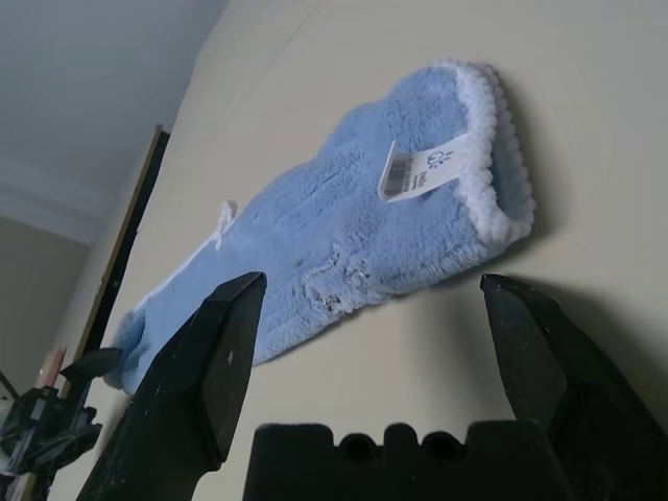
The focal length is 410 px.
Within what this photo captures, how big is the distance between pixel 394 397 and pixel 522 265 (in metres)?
0.069

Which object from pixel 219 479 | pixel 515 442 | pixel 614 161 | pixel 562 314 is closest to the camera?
pixel 515 442

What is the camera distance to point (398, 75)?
0.241 metres

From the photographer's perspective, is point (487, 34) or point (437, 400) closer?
point (437, 400)

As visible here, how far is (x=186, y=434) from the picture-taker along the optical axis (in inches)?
2.97

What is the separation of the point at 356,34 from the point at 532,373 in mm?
299

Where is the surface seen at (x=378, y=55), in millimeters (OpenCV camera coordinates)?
(33, -130, 272)

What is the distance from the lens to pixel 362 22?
31.6 centimetres

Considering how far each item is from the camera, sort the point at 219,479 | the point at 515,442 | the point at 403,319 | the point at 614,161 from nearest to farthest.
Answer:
the point at 515,442 → the point at 614,161 → the point at 403,319 → the point at 219,479

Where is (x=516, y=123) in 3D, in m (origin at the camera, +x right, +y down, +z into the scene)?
(0.071, -0.049, 0.156)

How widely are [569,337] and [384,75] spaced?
0.698ft

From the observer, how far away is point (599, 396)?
7.2 cm

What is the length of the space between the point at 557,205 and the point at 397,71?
149 millimetres

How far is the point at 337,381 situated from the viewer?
190 millimetres

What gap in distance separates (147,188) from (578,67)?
1.552 metres

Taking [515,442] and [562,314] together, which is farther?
[562,314]

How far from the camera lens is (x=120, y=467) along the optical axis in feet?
0.200

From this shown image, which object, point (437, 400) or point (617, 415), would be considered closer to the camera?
point (617, 415)

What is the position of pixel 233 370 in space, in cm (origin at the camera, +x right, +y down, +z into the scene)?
(-2.2, 2.7, 9.4)

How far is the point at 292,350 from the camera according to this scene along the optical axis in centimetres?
22.9

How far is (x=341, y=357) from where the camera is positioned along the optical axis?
0.632ft

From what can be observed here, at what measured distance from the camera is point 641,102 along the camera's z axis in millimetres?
120
